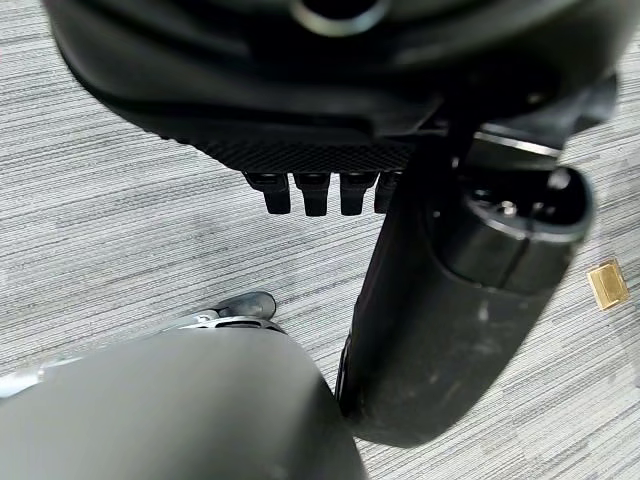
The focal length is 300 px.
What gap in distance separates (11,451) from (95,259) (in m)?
0.550

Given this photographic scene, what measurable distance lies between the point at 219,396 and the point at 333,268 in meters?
0.528

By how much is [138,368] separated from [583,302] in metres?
0.981

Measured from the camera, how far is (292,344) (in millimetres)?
164

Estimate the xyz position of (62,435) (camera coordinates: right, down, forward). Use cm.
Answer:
(-8.2, 5.4, 9.0)

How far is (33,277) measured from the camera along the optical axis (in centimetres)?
50.5

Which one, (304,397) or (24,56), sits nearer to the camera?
(304,397)

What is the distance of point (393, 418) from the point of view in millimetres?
77

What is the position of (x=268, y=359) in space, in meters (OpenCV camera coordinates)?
(-0.029, 0.045, 0.130)

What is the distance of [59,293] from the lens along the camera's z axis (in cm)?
51.2

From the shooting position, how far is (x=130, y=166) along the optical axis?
1.809 feet

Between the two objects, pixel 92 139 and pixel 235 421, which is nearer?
pixel 235 421

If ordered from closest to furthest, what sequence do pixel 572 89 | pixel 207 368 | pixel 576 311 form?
pixel 572 89
pixel 207 368
pixel 576 311

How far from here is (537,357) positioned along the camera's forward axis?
73.6cm

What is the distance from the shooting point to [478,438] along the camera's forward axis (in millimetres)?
678

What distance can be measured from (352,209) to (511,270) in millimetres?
106

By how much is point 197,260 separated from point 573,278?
90.4 centimetres

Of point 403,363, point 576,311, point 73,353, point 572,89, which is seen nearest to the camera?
point 572,89

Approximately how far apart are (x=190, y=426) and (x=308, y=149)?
0.292 feet

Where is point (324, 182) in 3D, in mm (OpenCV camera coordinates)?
(-5, -30, 127)

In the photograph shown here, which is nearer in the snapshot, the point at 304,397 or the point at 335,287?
the point at 304,397

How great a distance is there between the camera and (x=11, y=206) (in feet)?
1.654

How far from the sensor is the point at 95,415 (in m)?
0.098
